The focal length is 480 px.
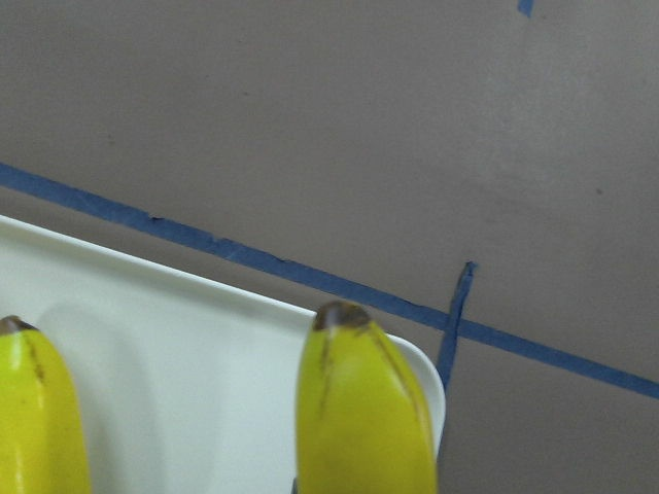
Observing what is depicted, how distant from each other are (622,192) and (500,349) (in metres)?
0.144

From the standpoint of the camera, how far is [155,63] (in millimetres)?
243

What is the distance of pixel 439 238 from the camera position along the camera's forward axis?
0.278 metres

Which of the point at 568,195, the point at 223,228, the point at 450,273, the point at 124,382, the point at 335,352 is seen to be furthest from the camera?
the point at 568,195

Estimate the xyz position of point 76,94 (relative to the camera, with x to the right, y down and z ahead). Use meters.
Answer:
(-0.122, -0.075, 0.230)

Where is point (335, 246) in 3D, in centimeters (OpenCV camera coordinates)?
(0.3, -0.2, 25.9)

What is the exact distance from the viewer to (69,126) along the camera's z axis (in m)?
0.228

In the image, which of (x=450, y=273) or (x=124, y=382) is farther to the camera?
(x=450, y=273)

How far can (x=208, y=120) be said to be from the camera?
0.247 meters

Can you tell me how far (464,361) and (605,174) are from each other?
6.48 inches

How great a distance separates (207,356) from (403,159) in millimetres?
152

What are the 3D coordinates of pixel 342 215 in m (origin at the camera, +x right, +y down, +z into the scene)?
(0.007, -0.019, 0.262)

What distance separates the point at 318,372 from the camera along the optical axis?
170 millimetres

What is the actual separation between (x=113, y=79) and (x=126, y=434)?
0.557ft

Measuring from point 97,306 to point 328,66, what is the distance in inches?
6.90

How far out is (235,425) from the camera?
0.231 metres

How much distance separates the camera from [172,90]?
24.4cm

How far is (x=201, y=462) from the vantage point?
0.225m

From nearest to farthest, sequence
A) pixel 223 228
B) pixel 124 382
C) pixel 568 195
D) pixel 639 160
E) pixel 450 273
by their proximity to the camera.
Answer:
pixel 124 382 < pixel 223 228 < pixel 450 273 < pixel 568 195 < pixel 639 160

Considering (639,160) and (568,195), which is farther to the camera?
(639,160)

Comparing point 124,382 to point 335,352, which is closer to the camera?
point 335,352

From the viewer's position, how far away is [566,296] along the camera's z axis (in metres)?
0.299

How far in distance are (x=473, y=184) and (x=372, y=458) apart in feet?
0.604
